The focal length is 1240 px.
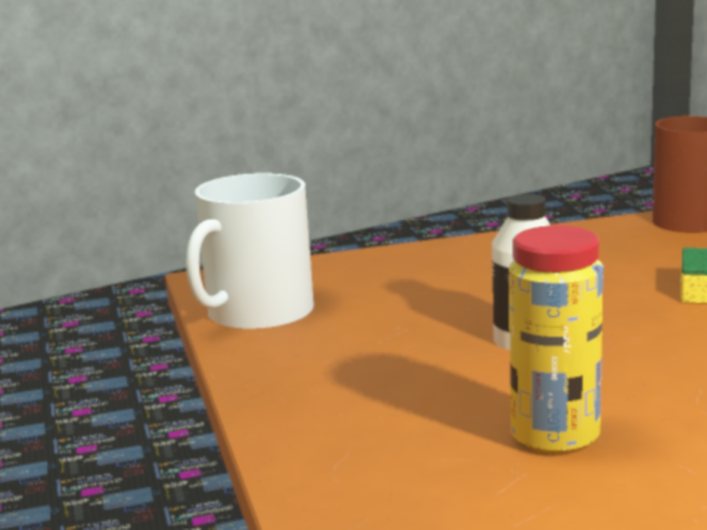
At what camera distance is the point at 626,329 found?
100.0 centimetres

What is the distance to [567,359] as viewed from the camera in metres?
0.778

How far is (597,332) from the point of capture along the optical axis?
785 mm

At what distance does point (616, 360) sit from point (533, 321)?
0.634 ft

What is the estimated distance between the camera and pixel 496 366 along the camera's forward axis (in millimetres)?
946

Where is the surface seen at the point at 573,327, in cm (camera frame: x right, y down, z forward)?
(13.8, 3.9, 77.1)

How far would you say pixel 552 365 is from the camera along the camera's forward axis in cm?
78.0

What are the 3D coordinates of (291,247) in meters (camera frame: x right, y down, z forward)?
(-0.051, -0.015, 1.042)

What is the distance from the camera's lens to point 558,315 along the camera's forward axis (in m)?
0.768

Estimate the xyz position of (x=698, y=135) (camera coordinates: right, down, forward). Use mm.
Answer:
(338, -128, 1196)

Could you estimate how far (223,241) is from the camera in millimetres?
1032

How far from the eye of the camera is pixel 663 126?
4.121 feet

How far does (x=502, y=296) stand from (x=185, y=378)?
80.36 inches

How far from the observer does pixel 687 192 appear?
1.217 m
